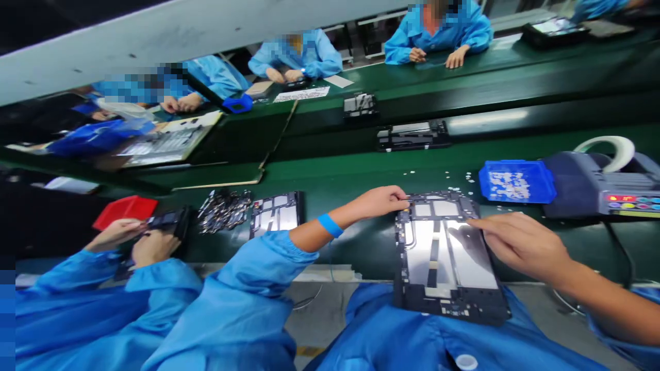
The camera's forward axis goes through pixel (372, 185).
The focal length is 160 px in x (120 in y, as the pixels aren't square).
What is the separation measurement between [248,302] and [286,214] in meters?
0.320

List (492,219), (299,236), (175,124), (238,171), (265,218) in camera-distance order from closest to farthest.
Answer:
(492,219), (299,236), (265,218), (238,171), (175,124)

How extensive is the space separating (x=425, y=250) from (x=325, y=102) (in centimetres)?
92.9

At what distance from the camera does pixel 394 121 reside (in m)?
0.632

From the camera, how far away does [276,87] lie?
0.985 m

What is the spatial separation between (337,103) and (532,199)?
0.882 metres

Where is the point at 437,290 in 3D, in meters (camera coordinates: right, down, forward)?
(0.105, 0.226, 0.265)

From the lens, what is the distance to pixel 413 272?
28.7 cm

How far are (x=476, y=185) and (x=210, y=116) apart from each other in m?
1.491

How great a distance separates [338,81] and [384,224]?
1.021 meters

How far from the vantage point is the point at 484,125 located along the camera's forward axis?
0.567m

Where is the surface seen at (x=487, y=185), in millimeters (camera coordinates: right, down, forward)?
(289, -1, 413)

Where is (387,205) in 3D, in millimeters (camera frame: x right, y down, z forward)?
(28, 50, 321)

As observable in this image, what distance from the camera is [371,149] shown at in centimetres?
59.0

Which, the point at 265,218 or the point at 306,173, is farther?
the point at 306,173

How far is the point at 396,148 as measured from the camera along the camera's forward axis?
1.875 feet

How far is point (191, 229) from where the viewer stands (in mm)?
571

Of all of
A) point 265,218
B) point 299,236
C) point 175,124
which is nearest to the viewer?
point 299,236

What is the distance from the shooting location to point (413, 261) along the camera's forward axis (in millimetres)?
296

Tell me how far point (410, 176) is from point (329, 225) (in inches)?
12.98

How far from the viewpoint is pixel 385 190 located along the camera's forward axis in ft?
1.109

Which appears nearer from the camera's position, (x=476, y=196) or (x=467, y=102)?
(x=476, y=196)
